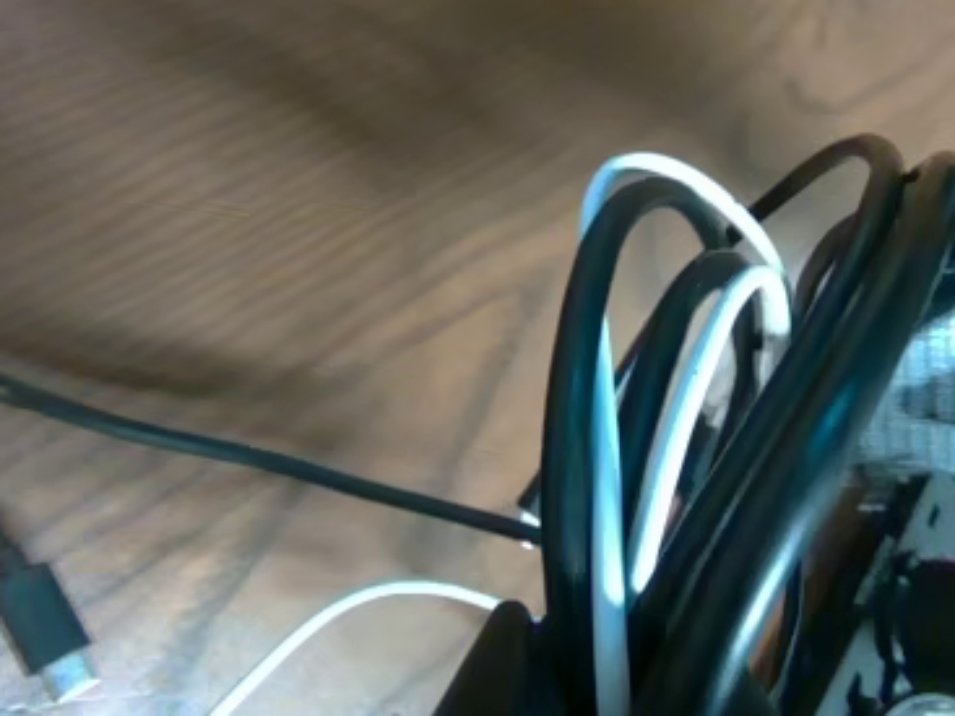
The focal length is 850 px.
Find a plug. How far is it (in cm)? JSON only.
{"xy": [48, 636], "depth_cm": 18.9}
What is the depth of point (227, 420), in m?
0.227
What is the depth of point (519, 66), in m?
0.320
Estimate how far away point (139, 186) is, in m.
0.220
